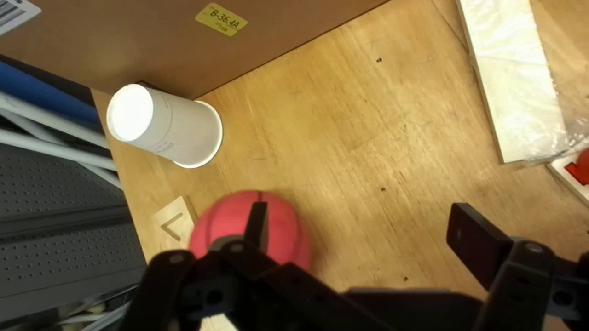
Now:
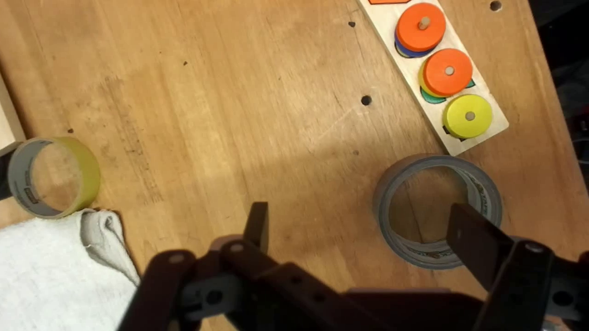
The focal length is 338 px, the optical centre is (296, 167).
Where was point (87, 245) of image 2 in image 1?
out of view
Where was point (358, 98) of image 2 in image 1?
out of view
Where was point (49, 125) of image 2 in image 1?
out of view
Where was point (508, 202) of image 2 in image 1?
out of view
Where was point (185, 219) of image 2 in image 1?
out of view
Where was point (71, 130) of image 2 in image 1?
out of view
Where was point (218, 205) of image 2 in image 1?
out of view
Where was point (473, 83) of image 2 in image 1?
out of view
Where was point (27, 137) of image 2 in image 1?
out of view
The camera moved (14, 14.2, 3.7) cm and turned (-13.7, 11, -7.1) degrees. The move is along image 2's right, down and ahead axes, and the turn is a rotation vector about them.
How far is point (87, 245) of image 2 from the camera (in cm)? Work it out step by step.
In image 1: out of view, so can't triangulate
Depth by eye ≈ 35.9 cm
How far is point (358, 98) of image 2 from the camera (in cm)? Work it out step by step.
In image 1: out of view, so can't triangulate
Depth by eye ≈ 31.2 cm
